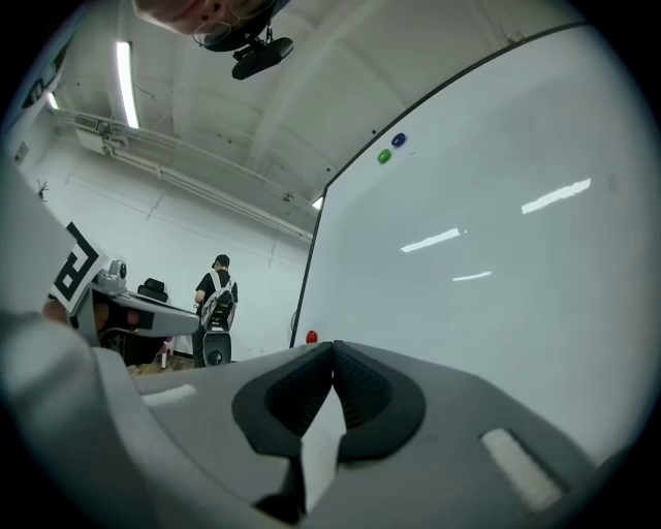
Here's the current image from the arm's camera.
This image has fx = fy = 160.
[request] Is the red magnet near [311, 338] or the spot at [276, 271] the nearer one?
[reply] The red magnet near [311, 338]
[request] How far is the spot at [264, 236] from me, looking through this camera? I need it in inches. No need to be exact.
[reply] Approx. 118 inches
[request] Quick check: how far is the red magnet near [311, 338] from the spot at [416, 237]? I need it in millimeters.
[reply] Approx. 232 millimeters
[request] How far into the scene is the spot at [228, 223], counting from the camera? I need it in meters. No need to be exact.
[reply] Approx. 2.62 meters
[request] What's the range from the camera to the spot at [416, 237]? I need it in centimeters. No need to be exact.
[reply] Approx. 16 centimeters
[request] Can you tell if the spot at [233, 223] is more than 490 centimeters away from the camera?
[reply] No
